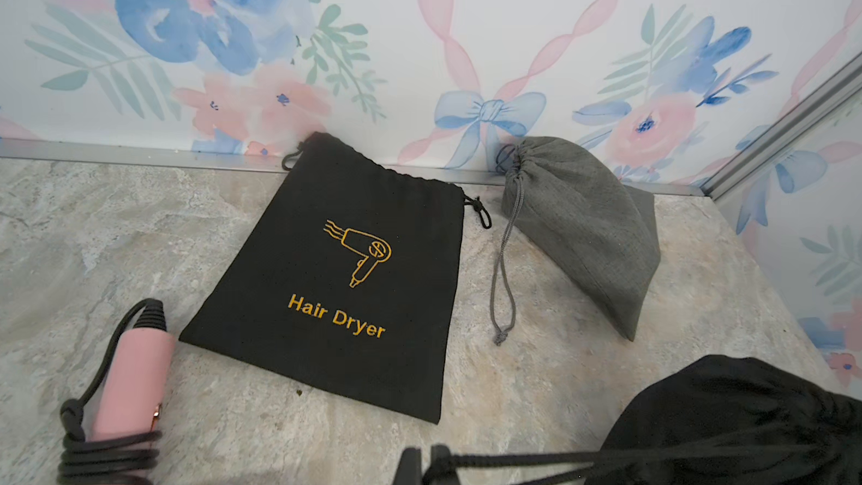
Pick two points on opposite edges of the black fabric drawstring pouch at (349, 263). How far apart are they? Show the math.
Actual span ~ 23.1 cm
Opposite edges: (307, 384), (383, 167)
Span in the image = sqrt((383 - 307)**2 + (384 - 167)**2) = 230 px
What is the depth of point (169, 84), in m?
0.34
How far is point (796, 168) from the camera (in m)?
0.58
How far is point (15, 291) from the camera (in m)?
0.28
